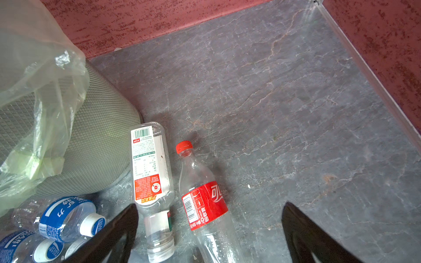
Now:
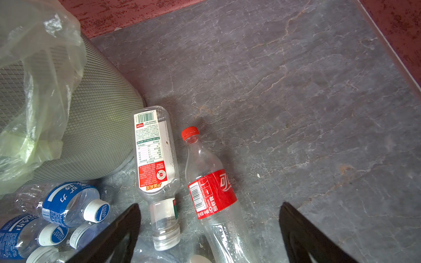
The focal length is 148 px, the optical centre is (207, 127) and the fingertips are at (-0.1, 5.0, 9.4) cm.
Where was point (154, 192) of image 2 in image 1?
[149, 205]
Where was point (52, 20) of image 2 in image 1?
[62, 55]
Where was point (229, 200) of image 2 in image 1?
[220, 211]
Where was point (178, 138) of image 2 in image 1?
[173, 151]
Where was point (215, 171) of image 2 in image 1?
[207, 183]
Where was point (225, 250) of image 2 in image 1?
[216, 260]
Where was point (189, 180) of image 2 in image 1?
[182, 192]
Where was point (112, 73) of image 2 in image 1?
[111, 92]
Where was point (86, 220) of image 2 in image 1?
[81, 234]
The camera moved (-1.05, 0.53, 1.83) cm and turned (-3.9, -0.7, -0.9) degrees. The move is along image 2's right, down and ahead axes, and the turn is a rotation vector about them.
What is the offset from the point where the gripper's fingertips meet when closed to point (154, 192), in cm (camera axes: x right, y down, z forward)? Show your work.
Match in image 1: (149, 205)
Lens distortion: small
With the camera's turn undone = (149, 205) rotated by (3.9, 0.7, 0.9) degrees = (152, 191)
Shift in x = 152 - 154 = -2 px, too small to triangulate
Estimated depth: about 21.9 cm
Right of the camera: about -8.0 cm
Down from the camera: about 9.0 cm
From the fingertips = (right, down, depth) - fingertips = (-8.0, 9.0, 21.9) - (-0.1, 5.0, 9.4) = (-7.9, 4.0, 12.5) cm
Between the fingers? no
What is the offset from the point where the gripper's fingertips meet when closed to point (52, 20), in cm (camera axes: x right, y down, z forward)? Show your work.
Match in image 1: (62, 55)
Lens distortion: small
With the camera's turn undone = (62, 55) rotated by (3.9, 0.7, 0.9) degrees = (62, 41)
Shift in y = 41 - 20 = 21 px
Pixels from centre = 41 - 127 = -86 px
Depth = (focal length * move down - pixels from centre * move ahead) / shift = (148 * 0.53 - (-86) * 1.83) / 21 = (78.44 - (-157.38)) / 21 = 235.82 / 21 = 11.2 cm
Right of the camera: about -11.8 cm
Down from the camera: about -7.6 cm
From the fingertips = (right, down, depth) - fingertips = (-11.8, -7.6, 11.2) - (-0.1, 5.0, 9.4) = (-11.7, -12.6, 1.8) cm
Between the fingers? no
